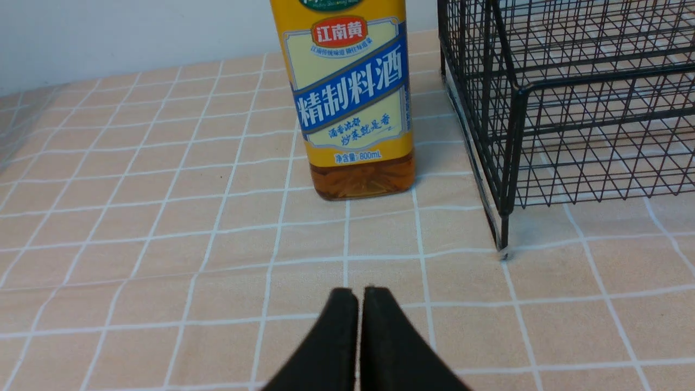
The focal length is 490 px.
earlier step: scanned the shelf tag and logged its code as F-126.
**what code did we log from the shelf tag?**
the shelf tag code was logged as F-126.

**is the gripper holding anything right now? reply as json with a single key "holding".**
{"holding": false}

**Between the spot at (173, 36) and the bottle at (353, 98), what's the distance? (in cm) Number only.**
34.8

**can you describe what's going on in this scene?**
a bottle with a yellow and blue label stands on a tan tiled surface with pale grid lines. next to it on the right is a black wire mesh basket or rack. the dark tips of the gripper poke in at the bottom of the view.

